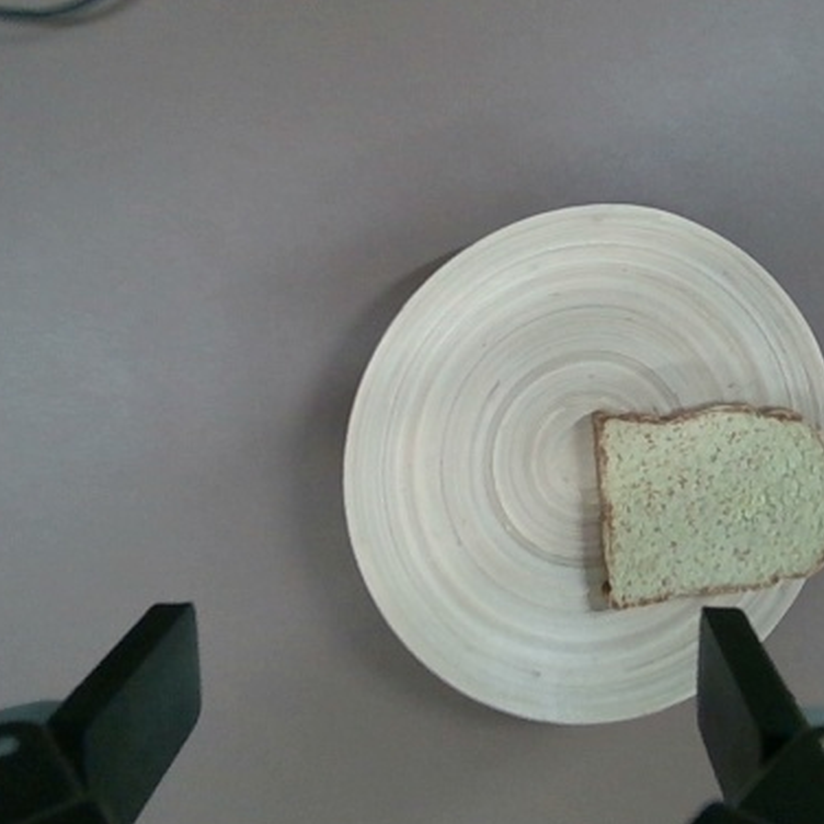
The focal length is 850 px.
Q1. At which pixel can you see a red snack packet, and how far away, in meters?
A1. Red snack packet not visible.

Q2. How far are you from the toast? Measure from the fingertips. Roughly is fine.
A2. 0.37 m.

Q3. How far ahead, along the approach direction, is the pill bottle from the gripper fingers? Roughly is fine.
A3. Not in this picture.

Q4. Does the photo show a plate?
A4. Yep.

